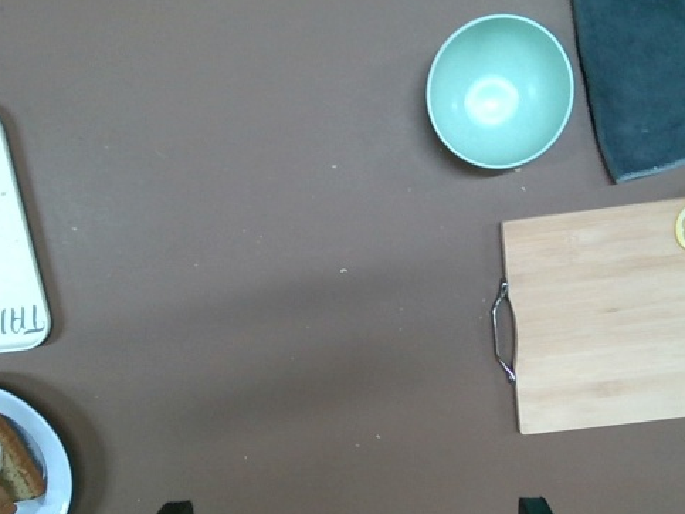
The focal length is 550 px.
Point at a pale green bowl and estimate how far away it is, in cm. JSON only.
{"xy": [499, 85], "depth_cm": 53.2}
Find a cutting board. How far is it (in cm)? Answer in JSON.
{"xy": [628, 320], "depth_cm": 58.2}
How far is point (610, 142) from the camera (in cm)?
55.0
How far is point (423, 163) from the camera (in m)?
0.56
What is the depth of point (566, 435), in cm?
62.1
